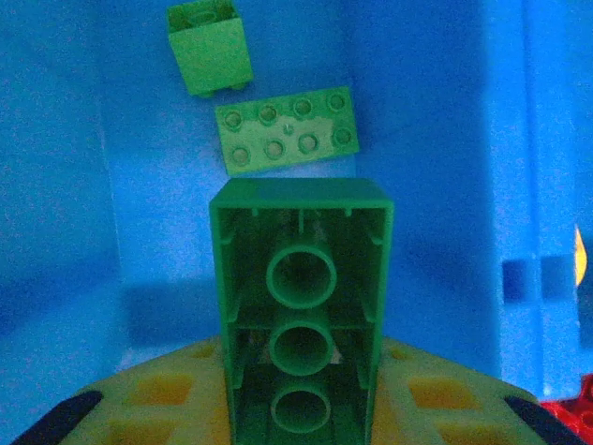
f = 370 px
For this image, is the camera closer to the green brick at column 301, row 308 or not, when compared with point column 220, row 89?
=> yep
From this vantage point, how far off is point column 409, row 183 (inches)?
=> roughly 5.2in
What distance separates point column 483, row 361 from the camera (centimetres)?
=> roughly 9.7cm
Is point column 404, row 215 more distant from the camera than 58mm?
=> yep
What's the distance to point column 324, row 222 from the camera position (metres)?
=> roughly 0.086m
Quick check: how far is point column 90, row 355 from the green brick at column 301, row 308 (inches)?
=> roughly 4.6in
